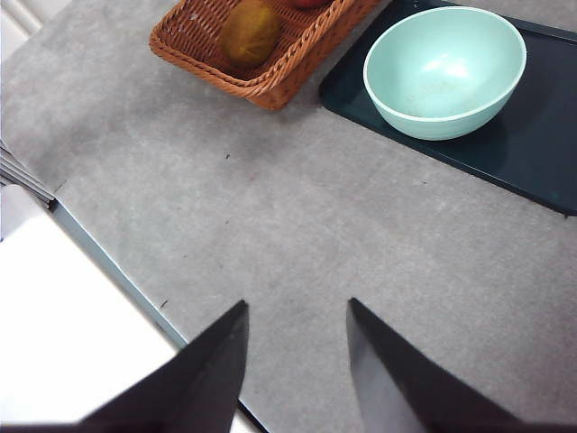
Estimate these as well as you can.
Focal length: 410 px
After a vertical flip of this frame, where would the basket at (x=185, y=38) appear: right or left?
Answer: left
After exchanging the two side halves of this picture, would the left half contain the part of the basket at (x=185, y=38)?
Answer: no
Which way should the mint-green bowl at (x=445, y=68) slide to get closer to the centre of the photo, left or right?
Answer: left
